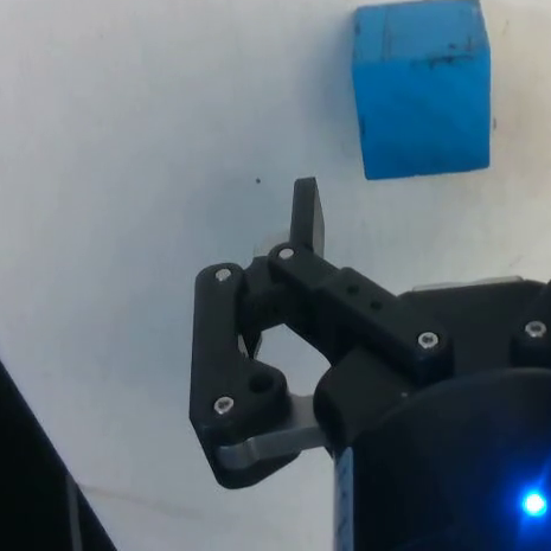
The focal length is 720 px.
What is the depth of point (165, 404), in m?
0.46
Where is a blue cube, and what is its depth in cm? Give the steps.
Pixel: (421, 64)
Edges: (356, 94), (489, 81)
Apparent size = √((489 − 356)² + (94 − 81)²) = 134 px
True size ≈ 4.8 cm
Depth = focal length × true size / apparent size = 720 × 4.8 / 134 = 25.8 cm
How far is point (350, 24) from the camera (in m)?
0.30
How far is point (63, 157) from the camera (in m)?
0.34
